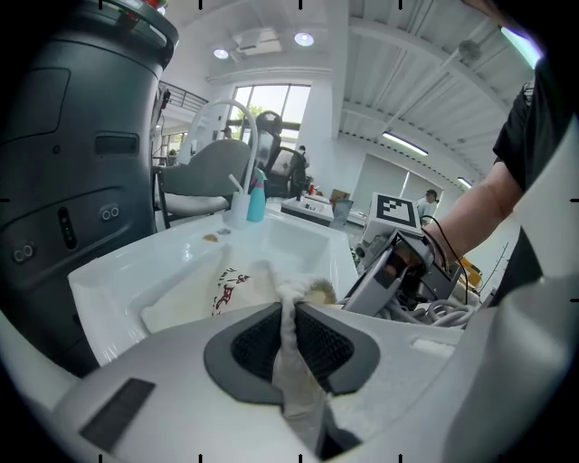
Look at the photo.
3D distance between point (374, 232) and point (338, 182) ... 15.3 ft
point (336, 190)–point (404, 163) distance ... 8.4 ft
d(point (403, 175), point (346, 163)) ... 6.8 ft
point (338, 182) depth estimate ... 13.8 ft
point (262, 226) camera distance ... 1.8 ft
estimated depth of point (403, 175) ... 11.7 ft
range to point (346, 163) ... 13.0 ft
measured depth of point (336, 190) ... 14.0 ft
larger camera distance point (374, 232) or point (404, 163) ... point (404, 163)
